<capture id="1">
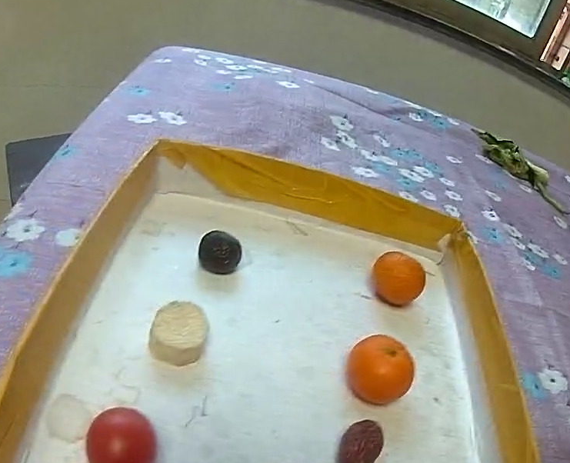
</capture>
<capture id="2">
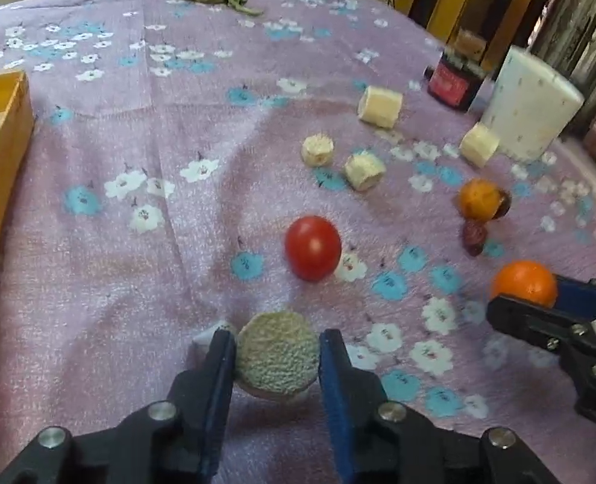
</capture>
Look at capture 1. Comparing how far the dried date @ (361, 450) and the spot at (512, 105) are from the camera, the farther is the spot at (512, 105).
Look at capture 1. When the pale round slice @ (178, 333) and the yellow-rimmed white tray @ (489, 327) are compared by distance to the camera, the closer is the pale round slice.
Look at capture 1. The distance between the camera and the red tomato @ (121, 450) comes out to 15.2 cm.
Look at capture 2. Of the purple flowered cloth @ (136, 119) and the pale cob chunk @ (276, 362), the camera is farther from the purple flowered cloth.
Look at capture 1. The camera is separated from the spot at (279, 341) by 24.9 cm.
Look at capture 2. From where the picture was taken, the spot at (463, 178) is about 29.8 cm away.
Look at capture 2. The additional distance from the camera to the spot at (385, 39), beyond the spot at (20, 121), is 31.1 cm.
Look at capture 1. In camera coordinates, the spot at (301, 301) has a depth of 27.9 cm.
